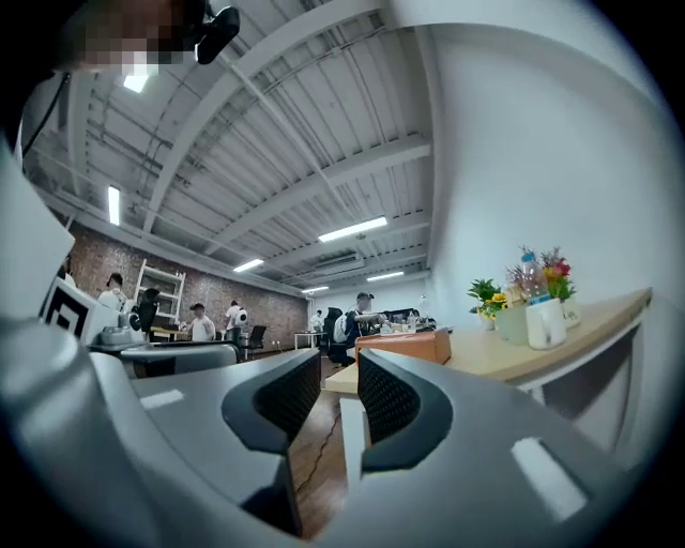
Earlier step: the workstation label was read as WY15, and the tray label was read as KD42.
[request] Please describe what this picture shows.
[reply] The picture shows a fisheye view past a pair of gripper jaws into a large room with a high beamed ceiling, where several people are in the background and a wooden-topped table on the right holds flowers, a mug and a bottle.
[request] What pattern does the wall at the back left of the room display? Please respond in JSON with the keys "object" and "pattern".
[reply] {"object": "back left wall", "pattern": "brick"}
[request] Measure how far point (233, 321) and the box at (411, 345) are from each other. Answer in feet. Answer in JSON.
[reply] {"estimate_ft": 16.5}
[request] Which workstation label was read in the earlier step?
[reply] The label was WY15.
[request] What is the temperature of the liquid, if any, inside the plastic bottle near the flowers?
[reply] The temperature cannot be determined from the photo.
